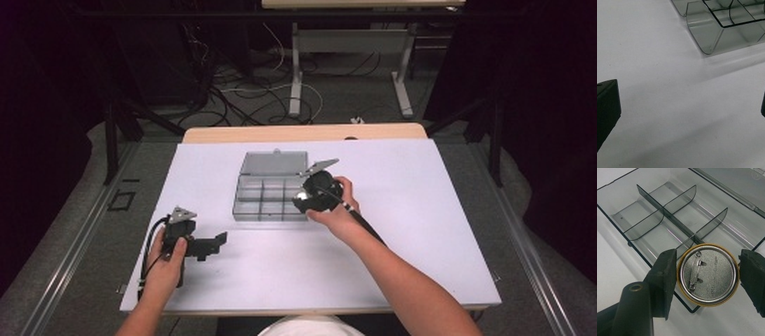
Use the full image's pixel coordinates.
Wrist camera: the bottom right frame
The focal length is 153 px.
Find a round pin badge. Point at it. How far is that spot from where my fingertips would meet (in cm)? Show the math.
Where the fingertips would meet: pixel (706, 260), depth ≈ 11.2 cm
Round pin badge: pixel (707, 274), depth ≈ 9.7 cm
Ahead = object depth - fingertip depth = 9.7 - 11.2 = -1.5 cm
Right of the fingertips ≈ 0.0 cm
Down from the fingertips ≈ 0.8 cm
Distance = √(ahead² + right² + down²) = √((-1.5)² + 0.0² + 0.8²) = 1.7 cm
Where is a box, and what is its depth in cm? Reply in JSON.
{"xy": [662, 213], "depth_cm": 20.1}
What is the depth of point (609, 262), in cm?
18.7
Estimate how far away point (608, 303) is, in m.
0.165
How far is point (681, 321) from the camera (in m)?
0.156
